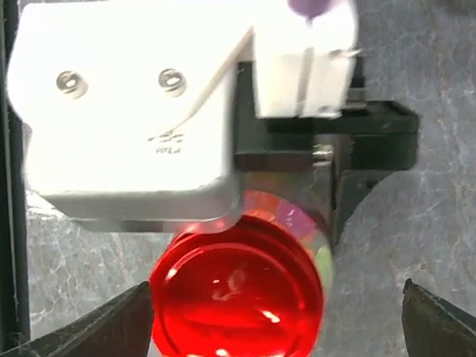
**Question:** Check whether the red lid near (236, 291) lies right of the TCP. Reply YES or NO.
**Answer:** NO

